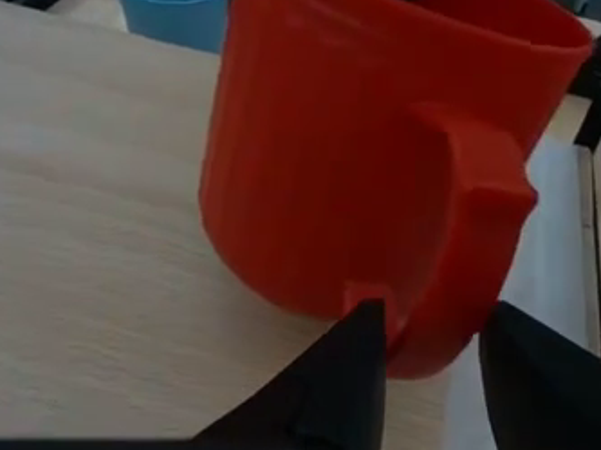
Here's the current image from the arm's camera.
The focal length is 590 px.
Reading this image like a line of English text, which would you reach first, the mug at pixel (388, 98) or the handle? The mug.
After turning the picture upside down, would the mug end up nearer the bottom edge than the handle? Yes.
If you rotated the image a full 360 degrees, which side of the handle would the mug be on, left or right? Left.
